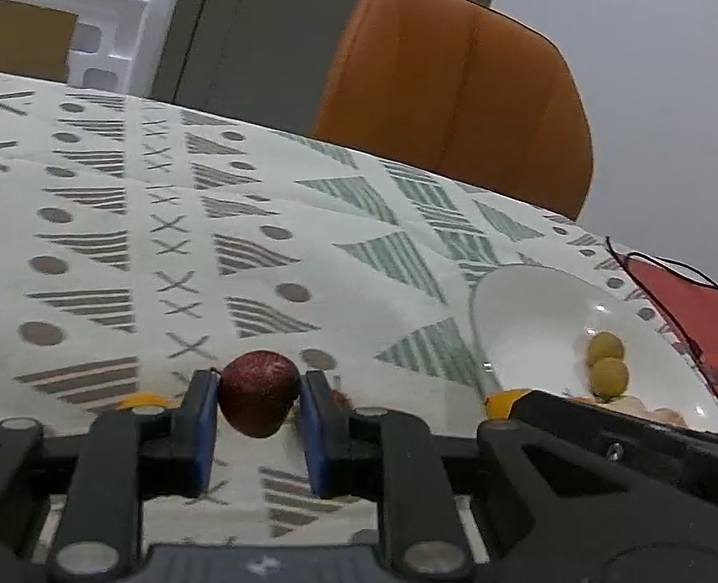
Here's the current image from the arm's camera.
larger camera distance point column 439, row 504 or point column 17, row 6	point column 17, row 6
point column 243, row 40/point column 140, row 268 farther from lens	point column 243, row 40
point-to-point distance point column 610, row 302–point column 439, row 504	36.0 cm
